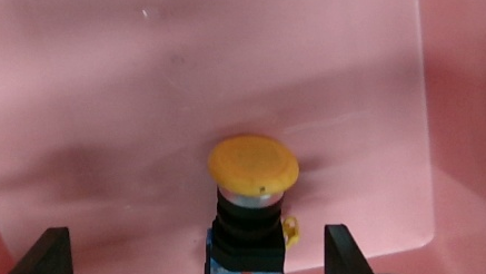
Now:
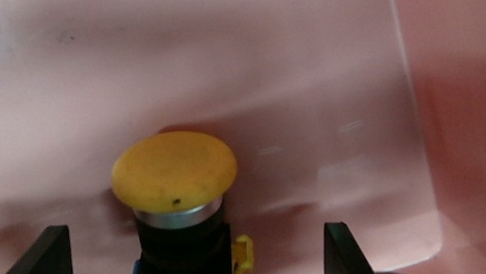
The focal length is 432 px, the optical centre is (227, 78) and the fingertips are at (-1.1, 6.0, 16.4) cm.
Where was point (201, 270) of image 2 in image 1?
[264, 239]
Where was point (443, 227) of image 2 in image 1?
[436, 223]
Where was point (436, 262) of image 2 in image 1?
[428, 251]
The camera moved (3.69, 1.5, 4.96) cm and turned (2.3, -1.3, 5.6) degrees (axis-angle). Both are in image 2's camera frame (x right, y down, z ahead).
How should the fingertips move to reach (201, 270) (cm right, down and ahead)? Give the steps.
Match in image 1: (264, 239)
Lens distortion: small
Corrected for the turn = (264, 239) rotated by (-2.3, 1.3, -5.6) degrees = (291, 255)
Parallax in x = 291 − 201 = 90 px
Pixels from centre = 291 − 227 = 64 px
Depth = (focal length × move right − pixels from centre × move ahead) ÷ parallax = (432 × 3.69 − 64 × 4.96) ÷ 90 = (1594.08 − 317.44) ÷ 90 = 1276.64 ÷ 90 = 14.2 cm
Right of the camera = (x − centre x) × depth ÷ focal length = (201 − 227) × 14.2 ÷ 432 = -0.9 cm
Down from the camera = (y − centre y) × depth ÷ focal length = (270 − 78) × 14.2 ÷ 432 = 6.3 cm
From the fingertips = (right, down, depth) − fingertips = (-0.9, 6.3, 14.2) − (-1.1, 6.0, 16.4) = (0.2, 0.3, -2.2) cm
If I closed now, would that point be between the fingertips? yes
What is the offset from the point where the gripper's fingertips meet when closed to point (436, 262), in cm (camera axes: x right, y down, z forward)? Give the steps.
Match in image 1: (428, 251)
Lens distortion: small
Corrected for the turn = (428, 251) rotated by (-2.3, 1.3, -5.6) degrees = (461, 252)
Parallax in x = 461 − 436 = 25 px
Pixels from centre = 461 − 227 = 234 px
Depth = (focal length × move right − pixels from centre × move ahead) ÷ parallax = (432 × 3.69 − 234 × 4.96) ÷ 25 = (1594.08 − 1160.64) ÷ 25 = 433.44 ÷ 25 = 17.3 cm
Right of the camera = (x − centre x) × depth ÷ focal length = (436 − 227) × 17.3 ÷ 432 = 8.4 cm
Down from the camera = (y − centre y) × depth ÷ focal length = (262 − 78) × 17.3 ÷ 432 = 7.4 cm
From the fingertips = (right, down, depth) − fingertips = (8.4, 7.4, 17.3) − (-1.1, 6.0, 16.4) = (9.5, 1.4, 0.9) cm
If I closed now, would that point be between the fingertips? no
